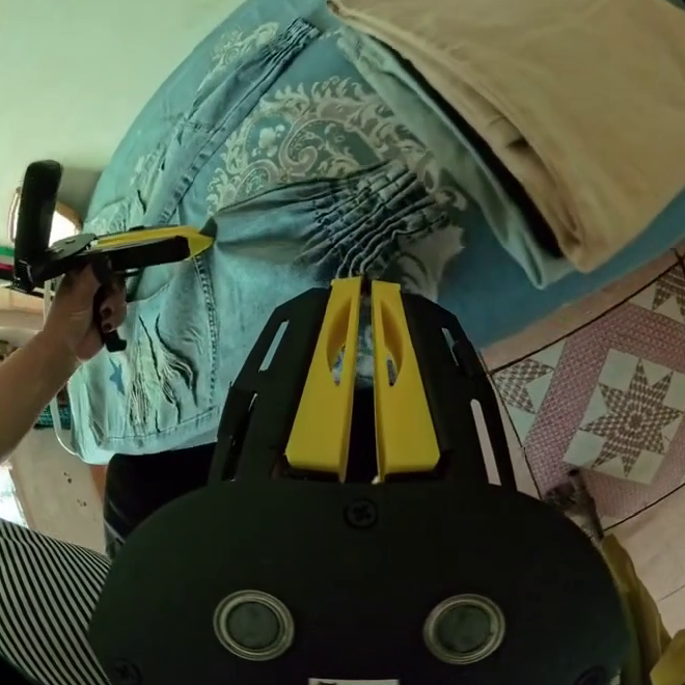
[INFO] farther target (pixel (x=286, y=418), pixel (x=549, y=182)): Pixel (x=549, y=182)
[INFO] distance pixel (x=513, y=254) to pixel (x=264, y=130): 14.1 inches
[INFO] dist pixel (x=255, y=137) to pixel (x=363, y=39): 7.9 inches
